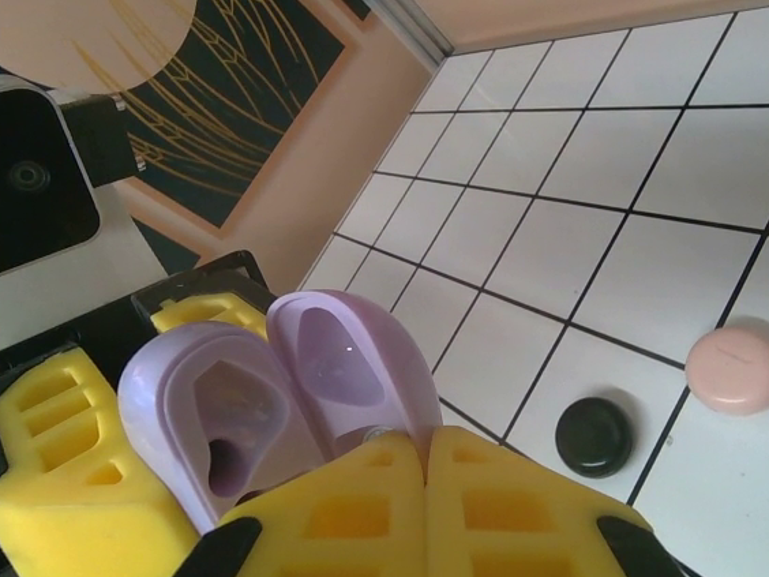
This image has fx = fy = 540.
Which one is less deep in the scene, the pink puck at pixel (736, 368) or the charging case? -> the charging case
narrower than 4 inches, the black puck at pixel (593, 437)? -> yes
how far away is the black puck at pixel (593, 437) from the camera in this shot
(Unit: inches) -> 13.0 inches
